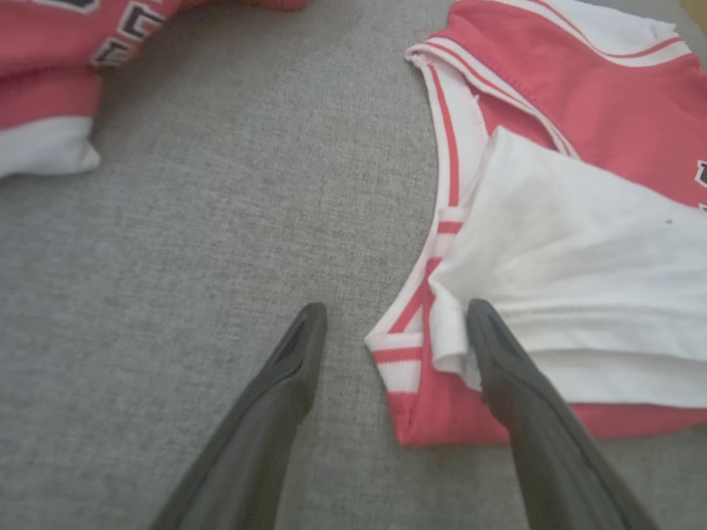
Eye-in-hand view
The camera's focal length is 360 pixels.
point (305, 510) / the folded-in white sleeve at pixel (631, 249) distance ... 11.5cm.
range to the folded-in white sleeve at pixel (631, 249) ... 10.0cm.
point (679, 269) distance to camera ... 9.8cm.
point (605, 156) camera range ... 15.1cm.
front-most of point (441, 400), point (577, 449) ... Point (577, 449).
